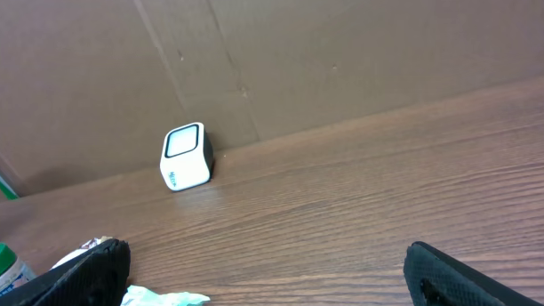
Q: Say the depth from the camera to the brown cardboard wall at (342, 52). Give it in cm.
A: About 53.6 cm from the camera.
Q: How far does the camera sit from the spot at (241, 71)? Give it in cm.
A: Estimated at 58.3 cm.
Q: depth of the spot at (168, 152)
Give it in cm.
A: Maybe 56.4 cm.
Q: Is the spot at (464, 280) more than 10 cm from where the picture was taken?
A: No
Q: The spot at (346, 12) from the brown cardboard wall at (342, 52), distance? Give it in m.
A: Estimated: 0.068 m.
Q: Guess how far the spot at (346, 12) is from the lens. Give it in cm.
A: 50.2 cm or so.
